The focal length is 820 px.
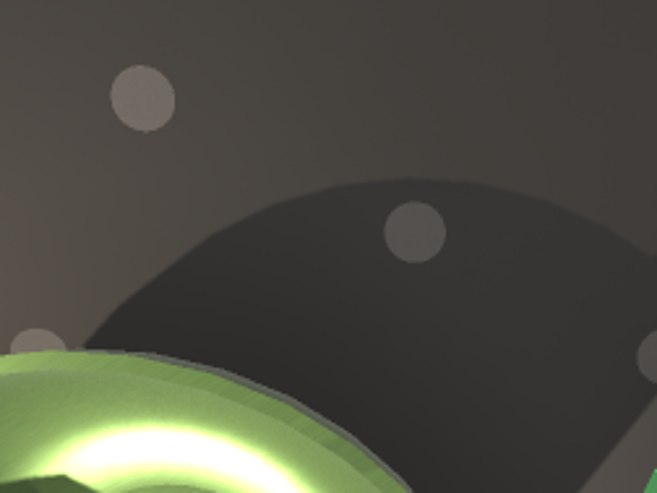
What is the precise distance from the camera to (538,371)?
0.555 feet

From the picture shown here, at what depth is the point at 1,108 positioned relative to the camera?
0.174 metres

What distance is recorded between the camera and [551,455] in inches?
6.78

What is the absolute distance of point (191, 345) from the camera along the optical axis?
0.179 m

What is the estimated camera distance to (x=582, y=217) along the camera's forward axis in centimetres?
16.2

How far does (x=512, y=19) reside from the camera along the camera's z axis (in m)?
0.157

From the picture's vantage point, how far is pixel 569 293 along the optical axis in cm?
16.5

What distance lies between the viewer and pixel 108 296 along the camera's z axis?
0.587 feet
